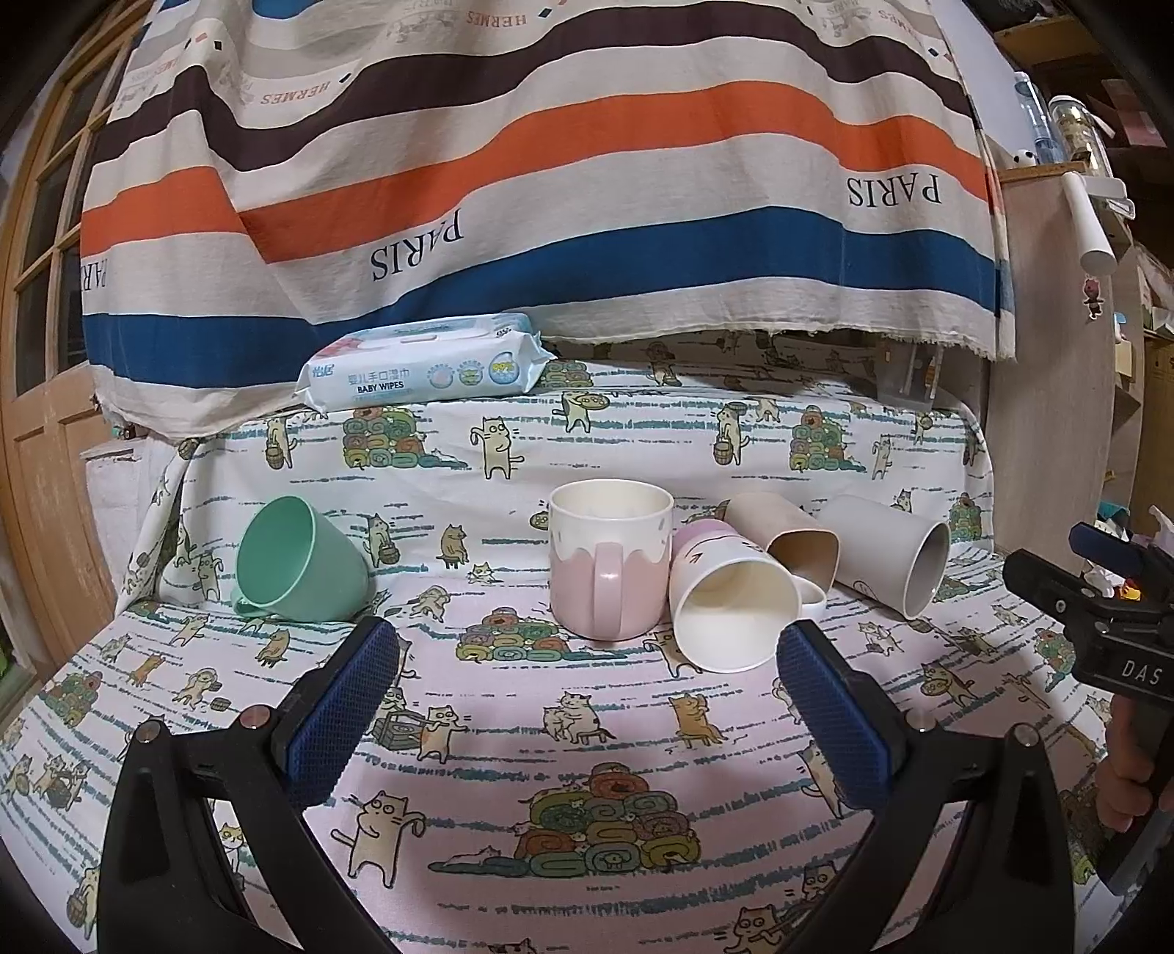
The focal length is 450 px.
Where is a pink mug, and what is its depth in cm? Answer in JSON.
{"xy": [609, 528], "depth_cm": 26.1}
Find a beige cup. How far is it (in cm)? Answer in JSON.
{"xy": [772, 521], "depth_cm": 32.7}
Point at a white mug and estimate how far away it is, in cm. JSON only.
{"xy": [894, 555], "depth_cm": 27.2}
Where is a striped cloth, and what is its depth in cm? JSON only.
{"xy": [307, 173], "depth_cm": 27.3}
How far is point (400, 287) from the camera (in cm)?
39.9
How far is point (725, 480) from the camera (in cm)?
38.4
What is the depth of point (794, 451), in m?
0.385
